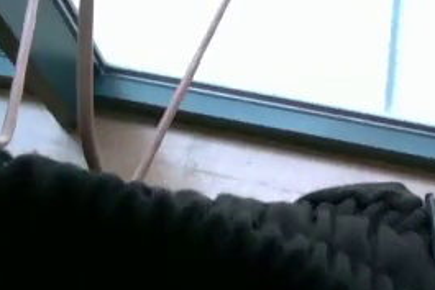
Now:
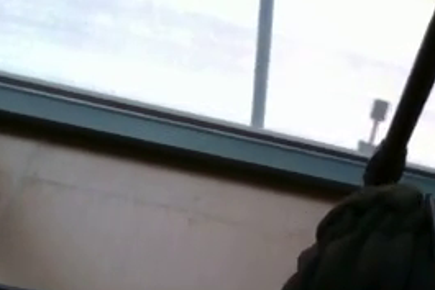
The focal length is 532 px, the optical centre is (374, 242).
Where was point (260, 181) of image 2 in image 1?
[397, 167]
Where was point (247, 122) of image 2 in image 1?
[381, 107]
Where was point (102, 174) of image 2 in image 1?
[250, 164]
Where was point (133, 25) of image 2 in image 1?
[278, 19]
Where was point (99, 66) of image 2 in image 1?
[247, 61]
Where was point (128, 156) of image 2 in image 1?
[273, 146]
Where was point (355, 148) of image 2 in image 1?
out of view
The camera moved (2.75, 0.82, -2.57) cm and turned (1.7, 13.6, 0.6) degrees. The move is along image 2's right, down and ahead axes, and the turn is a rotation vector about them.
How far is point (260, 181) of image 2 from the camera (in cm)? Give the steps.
In image 1: (397, 167)
Lens distortion: small
Corrected for the turn = (397, 167) rotated by (-1.7, -13.6, -0.6) degrees = (269, 182)
Disparity in x = 269 - 260 = 9 px, too small to triangulate
Depth by eye ≈ 139.4 cm
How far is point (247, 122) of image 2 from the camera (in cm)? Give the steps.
In image 1: (381, 107)
Lens distortion: small
Corrected for the turn = (381, 107) rotated by (-1.7, -13.6, -0.6) degrees = (252, 121)
Disparity in x = 252 - 247 = 5 px, too small to triangulate
Depth by eye ≈ 140.6 cm
